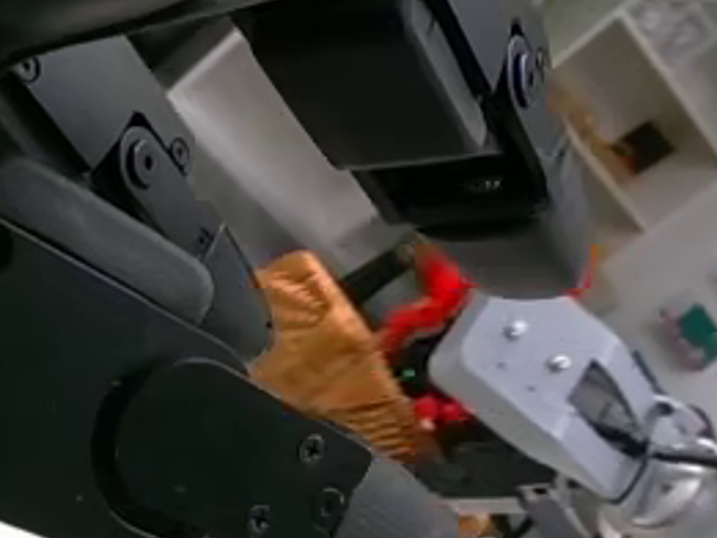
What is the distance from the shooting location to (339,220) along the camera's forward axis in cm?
388.3

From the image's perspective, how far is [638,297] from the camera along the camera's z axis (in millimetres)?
3859

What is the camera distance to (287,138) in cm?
372.5

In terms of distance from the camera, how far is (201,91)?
358.4 cm

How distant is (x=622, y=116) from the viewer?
4.148 meters

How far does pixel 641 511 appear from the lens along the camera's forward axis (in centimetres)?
41.3

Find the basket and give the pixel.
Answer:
(320, 349)

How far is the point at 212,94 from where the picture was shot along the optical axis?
3.596m

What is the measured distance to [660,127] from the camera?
417.2cm
